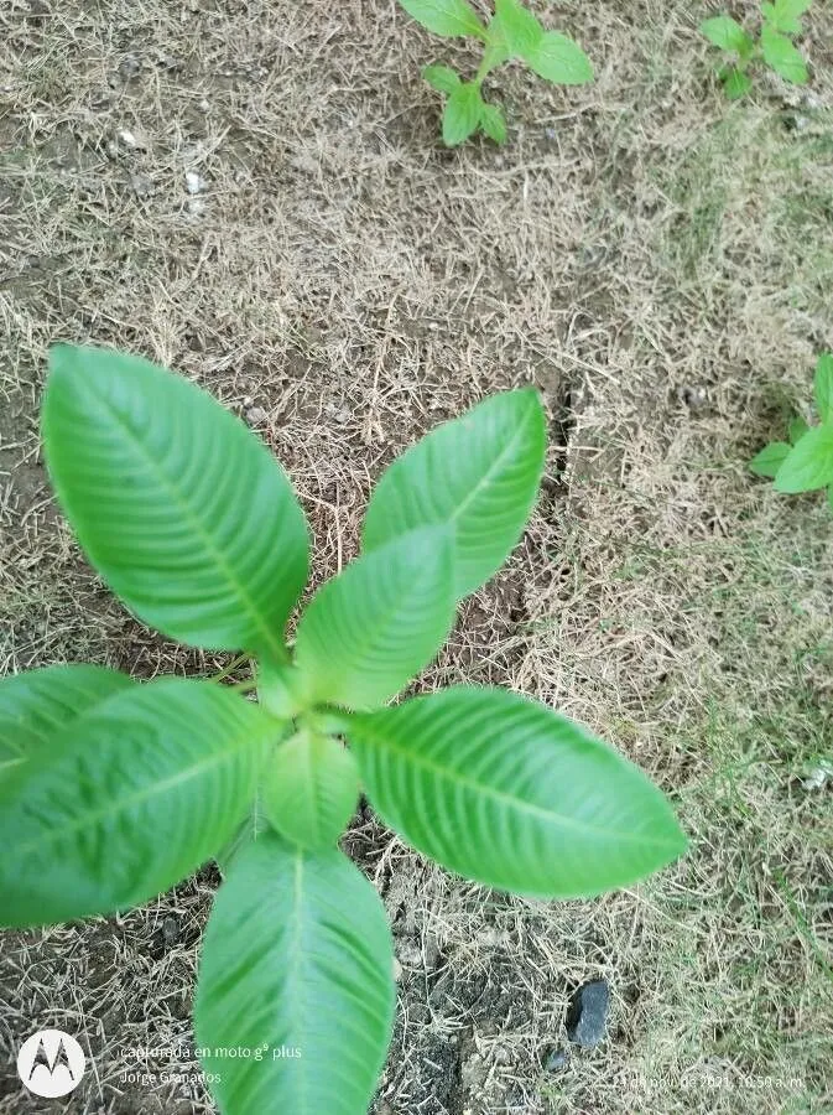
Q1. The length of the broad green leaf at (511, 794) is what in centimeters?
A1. 11.4 cm

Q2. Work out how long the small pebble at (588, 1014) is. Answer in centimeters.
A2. 3.2 cm

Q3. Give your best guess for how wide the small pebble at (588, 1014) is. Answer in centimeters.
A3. 1.9 cm

